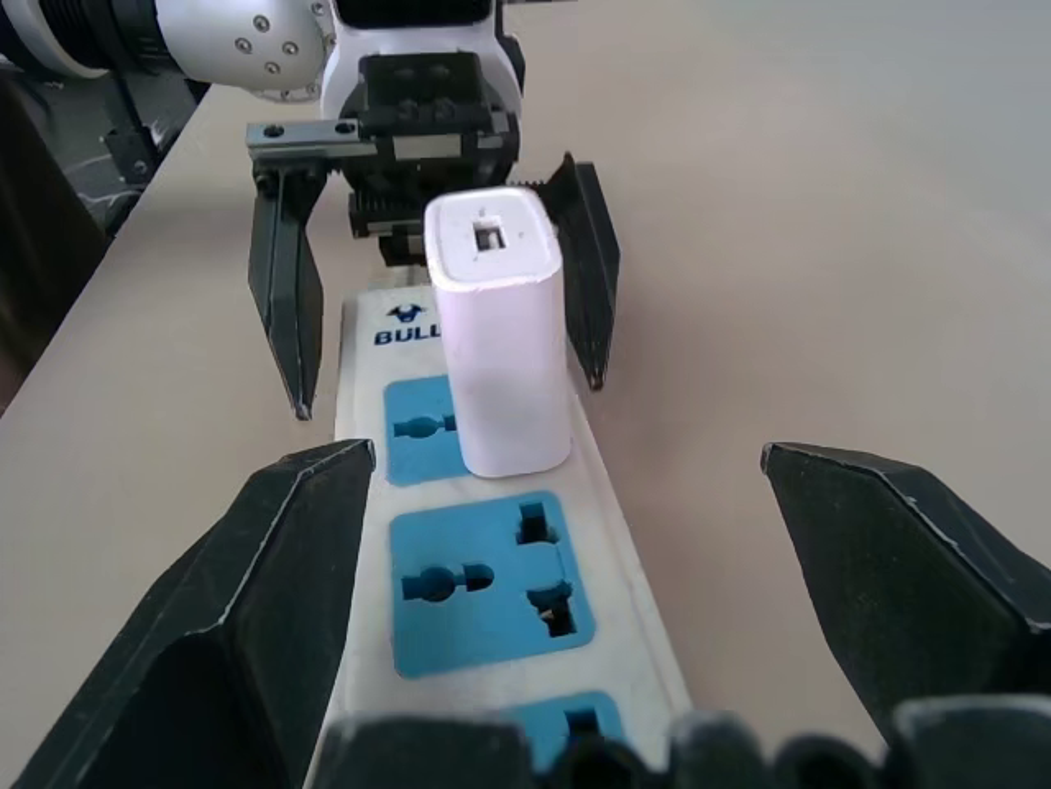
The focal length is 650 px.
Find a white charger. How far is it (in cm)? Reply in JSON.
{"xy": [496, 329], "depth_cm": 11.8}
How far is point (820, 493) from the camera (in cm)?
8.7
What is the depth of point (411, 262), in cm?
21.5
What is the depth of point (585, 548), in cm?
12.2
